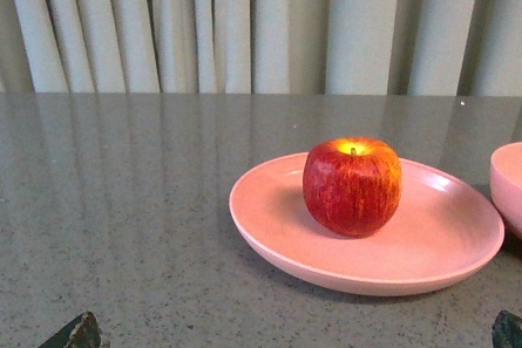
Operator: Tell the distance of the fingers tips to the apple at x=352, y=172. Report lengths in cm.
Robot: Roughly 22.3 cm
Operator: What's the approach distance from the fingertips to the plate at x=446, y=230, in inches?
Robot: Roughly 8.8 in
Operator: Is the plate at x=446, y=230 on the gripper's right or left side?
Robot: Right
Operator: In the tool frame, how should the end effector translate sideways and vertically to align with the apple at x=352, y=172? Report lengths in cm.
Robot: 6.2 cm right, 5.8 cm down
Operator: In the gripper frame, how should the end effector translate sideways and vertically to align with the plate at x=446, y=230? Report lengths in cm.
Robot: 14.3 cm right, 11.4 cm down
